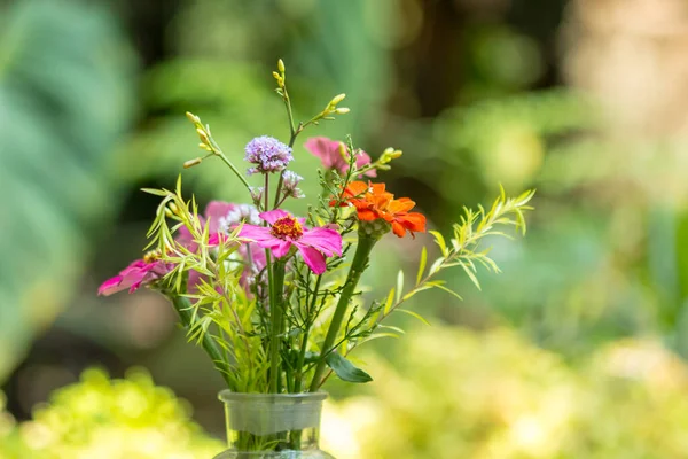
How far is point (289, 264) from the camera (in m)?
1.102
